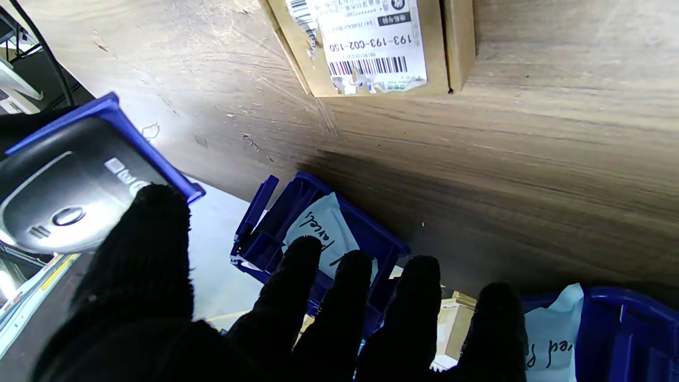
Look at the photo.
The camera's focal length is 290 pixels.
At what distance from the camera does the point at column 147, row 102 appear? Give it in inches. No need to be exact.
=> ~21 inches
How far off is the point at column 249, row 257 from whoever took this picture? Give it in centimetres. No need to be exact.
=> ~33 centimetres
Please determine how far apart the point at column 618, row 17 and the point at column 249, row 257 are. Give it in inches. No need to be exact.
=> ~13 inches
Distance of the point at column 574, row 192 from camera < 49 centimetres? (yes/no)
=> yes
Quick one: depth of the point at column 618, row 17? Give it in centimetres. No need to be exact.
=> ~12 centimetres
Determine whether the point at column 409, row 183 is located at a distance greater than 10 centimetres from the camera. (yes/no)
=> yes
